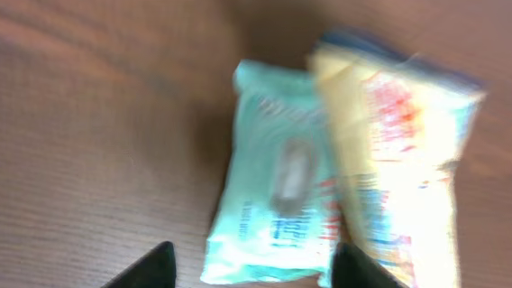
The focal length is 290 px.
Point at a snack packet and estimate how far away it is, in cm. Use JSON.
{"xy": [274, 236], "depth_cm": 15.8}
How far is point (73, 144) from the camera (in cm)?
16.9
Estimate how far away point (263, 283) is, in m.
0.19
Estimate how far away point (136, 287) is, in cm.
6.9
